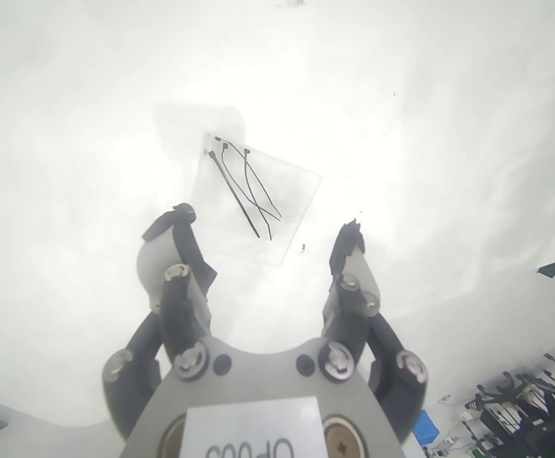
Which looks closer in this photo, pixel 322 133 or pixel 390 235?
pixel 322 133

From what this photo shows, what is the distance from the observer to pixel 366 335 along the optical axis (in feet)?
0.24

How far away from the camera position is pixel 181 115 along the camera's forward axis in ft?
0.52

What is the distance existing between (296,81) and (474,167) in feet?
0.74

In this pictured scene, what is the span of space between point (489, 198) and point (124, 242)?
0.43 meters

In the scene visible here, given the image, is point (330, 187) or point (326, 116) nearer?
point (326, 116)

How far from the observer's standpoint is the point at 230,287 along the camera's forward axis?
24.5 centimetres

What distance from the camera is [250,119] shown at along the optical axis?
0.545 feet

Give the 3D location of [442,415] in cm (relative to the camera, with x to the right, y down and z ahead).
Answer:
(254.8, 272.3, 280.5)

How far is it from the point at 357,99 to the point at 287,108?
6.4 centimetres

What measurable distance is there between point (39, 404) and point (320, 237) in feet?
1.59

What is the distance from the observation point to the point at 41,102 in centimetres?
14.3

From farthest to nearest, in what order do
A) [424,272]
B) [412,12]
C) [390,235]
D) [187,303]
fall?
[424,272] > [390,235] > [412,12] > [187,303]

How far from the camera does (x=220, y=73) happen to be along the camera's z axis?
0.15 meters

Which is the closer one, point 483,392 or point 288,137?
point 288,137

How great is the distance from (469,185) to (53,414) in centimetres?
68.1

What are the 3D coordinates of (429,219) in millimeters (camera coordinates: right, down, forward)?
(205, -10, 243)

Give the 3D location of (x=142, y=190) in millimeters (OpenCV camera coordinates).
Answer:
(-115, -34, 179)

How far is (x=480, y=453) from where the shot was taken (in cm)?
346.9

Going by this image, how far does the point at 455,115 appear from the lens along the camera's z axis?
0.626ft

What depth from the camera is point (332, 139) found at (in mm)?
183

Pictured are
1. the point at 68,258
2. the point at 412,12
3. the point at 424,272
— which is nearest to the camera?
the point at 412,12

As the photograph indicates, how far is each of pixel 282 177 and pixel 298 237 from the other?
0.07 metres
